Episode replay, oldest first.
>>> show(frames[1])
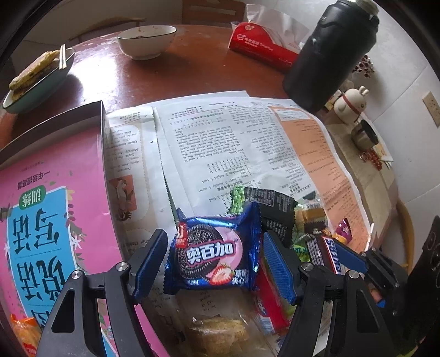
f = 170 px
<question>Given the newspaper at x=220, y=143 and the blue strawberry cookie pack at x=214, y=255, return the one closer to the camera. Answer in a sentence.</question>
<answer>That's the blue strawberry cookie pack.</answer>
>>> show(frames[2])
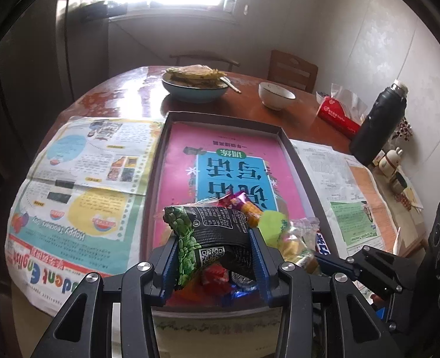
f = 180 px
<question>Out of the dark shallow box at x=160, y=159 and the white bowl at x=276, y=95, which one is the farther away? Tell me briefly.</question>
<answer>the white bowl</answer>
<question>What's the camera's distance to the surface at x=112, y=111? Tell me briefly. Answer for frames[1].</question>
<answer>Close to 16.9 centimeters.</answer>
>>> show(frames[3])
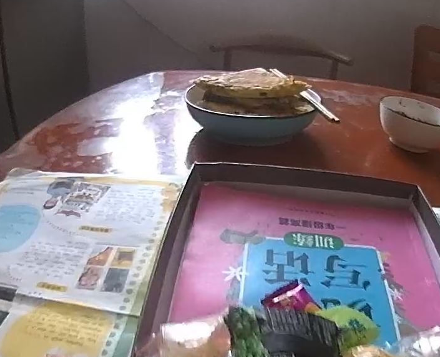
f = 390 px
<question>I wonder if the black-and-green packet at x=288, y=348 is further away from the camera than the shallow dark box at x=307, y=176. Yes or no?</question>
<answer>No.</answer>
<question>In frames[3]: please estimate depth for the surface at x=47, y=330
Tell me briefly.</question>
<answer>Roughly 25.3 centimeters.</answer>
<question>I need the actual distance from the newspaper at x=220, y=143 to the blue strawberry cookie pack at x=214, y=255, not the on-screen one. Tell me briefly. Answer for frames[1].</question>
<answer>~12.4 centimeters</answer>
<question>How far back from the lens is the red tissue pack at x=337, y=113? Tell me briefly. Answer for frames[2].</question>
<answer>Looks like 51.6 centimeters.</answer>
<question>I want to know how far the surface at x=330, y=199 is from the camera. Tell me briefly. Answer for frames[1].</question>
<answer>19.7 centimeters from the camera.</answer>
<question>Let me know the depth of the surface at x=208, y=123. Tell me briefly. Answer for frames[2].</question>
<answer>Maybe 32.6 centimeters.</answer>
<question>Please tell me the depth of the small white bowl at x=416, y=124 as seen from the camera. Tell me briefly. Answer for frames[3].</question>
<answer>About 47.2 centimeters.</answer>
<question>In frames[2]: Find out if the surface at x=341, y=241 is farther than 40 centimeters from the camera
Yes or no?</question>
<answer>No.</answer>
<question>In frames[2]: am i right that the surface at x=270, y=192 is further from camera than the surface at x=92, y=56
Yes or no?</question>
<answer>No.</answer>
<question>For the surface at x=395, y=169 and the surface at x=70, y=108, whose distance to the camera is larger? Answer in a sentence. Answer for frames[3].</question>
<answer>I'd go with the surface at x=70, y=108.</answer>
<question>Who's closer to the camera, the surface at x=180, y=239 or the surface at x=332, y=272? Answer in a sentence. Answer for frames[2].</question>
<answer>That would be the surface at x=180, y=239.</answer>
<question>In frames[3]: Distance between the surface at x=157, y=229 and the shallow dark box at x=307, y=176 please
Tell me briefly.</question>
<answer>Around 15.1 centimeters, point to point.</answer>
